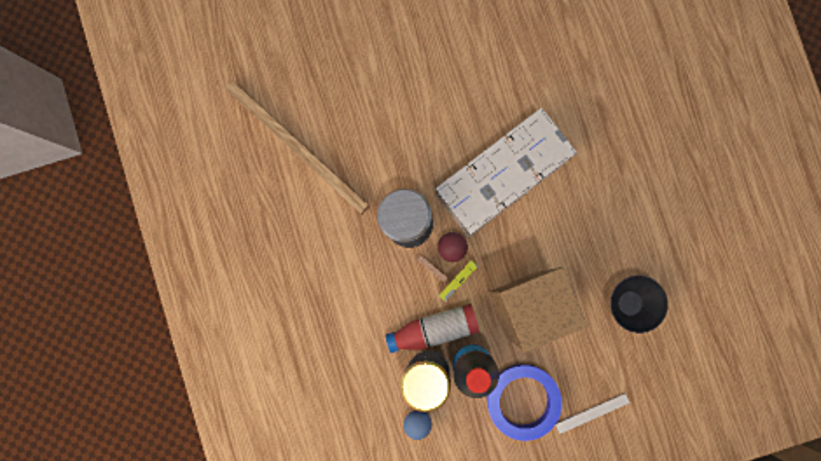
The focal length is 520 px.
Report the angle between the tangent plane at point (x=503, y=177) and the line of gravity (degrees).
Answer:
Around 90 deg
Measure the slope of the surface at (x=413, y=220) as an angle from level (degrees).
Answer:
Around 0 deg
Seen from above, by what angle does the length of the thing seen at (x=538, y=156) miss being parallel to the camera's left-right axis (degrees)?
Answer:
Around 37 deg
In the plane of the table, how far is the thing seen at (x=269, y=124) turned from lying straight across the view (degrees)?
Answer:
Around 43 deg
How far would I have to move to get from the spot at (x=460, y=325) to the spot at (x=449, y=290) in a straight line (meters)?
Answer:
Around 0.05 m
